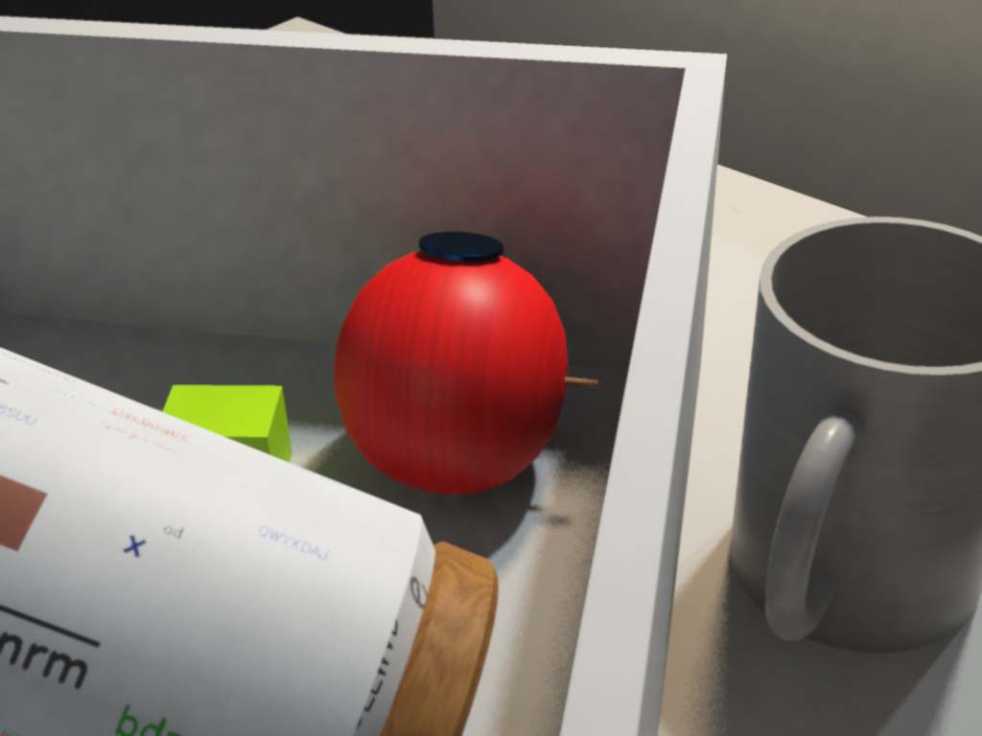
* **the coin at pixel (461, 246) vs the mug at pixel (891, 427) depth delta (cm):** 7.5
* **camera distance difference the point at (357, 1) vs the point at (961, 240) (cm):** 236.1
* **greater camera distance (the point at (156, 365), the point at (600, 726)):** point at (156, 365)
